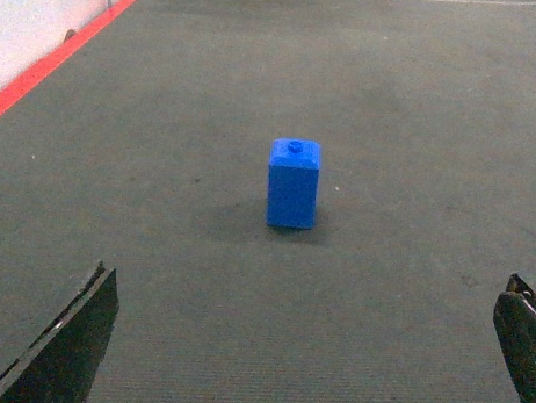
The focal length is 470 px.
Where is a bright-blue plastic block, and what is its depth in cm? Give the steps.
Pixel: (295, 157)
Edge pixels: (289, 227), (296, 139)
Size in the image = √((296 - 289)² + (227 - 139)²) = 88 px
Physical size ≈ 8.4 cm
Distance = focal length × physical size / size in the image = 470 × 8.4 / 88 = 44.9 cm
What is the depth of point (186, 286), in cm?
38.0
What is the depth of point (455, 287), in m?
0.391
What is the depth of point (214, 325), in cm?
34.8
